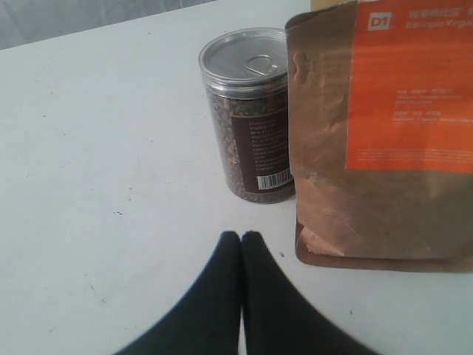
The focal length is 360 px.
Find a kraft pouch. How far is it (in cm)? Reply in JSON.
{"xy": [383, 147], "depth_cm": 19.3}
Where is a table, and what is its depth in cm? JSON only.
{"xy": [89, 185], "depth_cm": 35.7}
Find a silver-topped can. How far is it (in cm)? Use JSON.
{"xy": [247, 111], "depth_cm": 23.8}
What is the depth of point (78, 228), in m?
0.318
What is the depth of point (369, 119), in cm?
18.5
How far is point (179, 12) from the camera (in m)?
0.671
